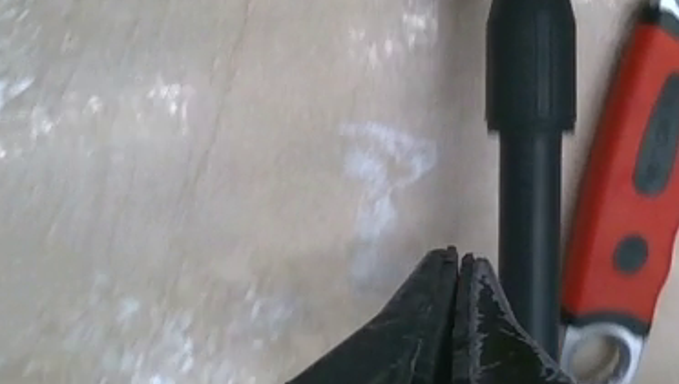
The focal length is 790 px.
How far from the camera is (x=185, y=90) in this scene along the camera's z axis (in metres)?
0.240

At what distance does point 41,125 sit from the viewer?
24.0 cm

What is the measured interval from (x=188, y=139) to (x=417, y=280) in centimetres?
13.3

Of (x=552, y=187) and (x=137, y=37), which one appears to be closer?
(x=552, y=187)

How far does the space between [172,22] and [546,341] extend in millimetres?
140

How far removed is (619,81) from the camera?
0.238 m

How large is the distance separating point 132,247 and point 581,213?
0.138 meters

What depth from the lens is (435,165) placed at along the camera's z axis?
249 mm

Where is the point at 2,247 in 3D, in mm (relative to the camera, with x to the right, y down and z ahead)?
(-94, 15, 248)

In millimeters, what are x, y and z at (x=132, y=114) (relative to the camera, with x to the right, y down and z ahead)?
(-58, -23, 241)

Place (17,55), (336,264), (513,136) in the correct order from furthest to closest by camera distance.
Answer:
(336,264) → (17,55) → (513,136)

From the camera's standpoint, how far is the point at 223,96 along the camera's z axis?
0.241 m

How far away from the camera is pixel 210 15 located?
23.5 centimetres

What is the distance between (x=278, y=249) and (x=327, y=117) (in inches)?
1.73

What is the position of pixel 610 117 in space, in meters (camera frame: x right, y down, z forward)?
(0.086, -0.023, 0.239)

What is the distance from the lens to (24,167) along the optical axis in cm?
24.3

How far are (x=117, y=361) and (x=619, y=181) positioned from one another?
0.538 feet

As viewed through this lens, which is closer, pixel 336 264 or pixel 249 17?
pixel 249 17

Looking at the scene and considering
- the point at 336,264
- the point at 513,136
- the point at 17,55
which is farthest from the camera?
the point at 336,264

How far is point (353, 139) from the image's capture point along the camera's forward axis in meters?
0.246

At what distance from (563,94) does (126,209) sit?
5.20 inches

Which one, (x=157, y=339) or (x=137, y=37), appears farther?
(x=157, y=339)

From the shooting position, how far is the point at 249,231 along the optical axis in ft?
0.825
